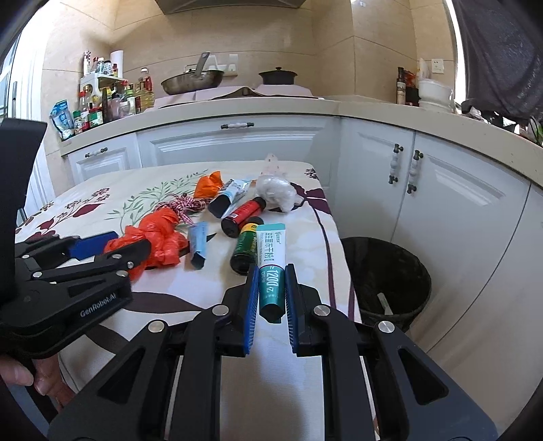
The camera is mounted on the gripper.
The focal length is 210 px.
Question: Order the surface at (185, 206) and the surface at (233, 178) by distance to the camera: which is closest?
Answer: The surface at (185, 206)

Question: is the surface at (136, 180) nearer to camera compared to the surface at (325, 345)
Answer: No

Question: Is the surface at (330, 185) further back in the scene than the surface at (423, 280)?
Answer: Yes

Question: Find the depth of the surface at (118, 187). Give it in cm.
Answer: 39.5 centimeters

Question: Distance between the surface at (325, 345) and the surface at (330, 185) please
Give it in cm.
Answer: 89.8 centimeters

Question: Now find how far the surface at (185, 206) is from the surface at (233, 178). Give it in cm.
Answer: 15.9 centimeters

